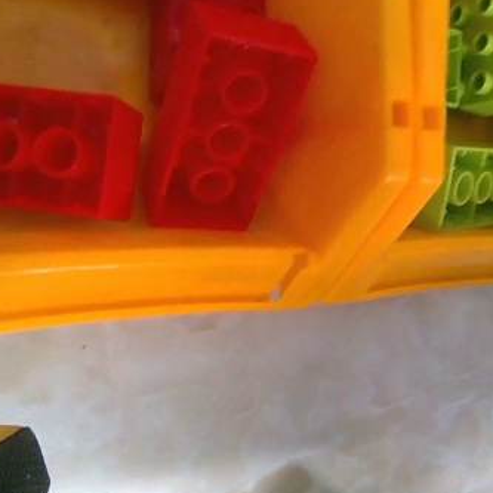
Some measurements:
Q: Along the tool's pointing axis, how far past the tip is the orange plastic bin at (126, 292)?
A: around 6.3 centimeters
